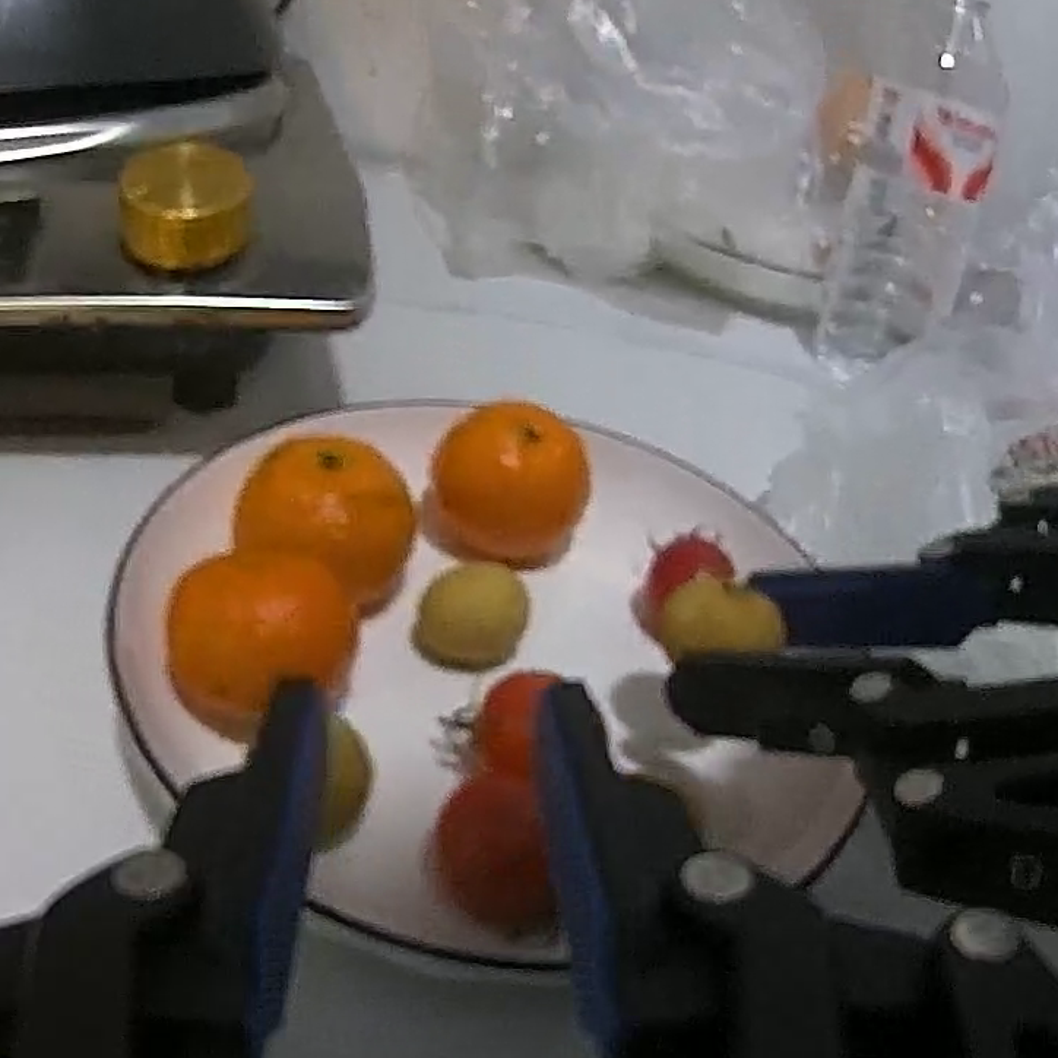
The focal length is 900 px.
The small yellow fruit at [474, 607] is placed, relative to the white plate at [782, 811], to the left in this shot.
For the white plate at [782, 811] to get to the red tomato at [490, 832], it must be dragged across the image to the left.
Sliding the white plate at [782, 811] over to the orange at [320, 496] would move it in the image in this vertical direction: up.
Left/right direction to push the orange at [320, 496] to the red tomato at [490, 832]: right.
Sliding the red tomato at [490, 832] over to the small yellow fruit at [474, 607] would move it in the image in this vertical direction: up.
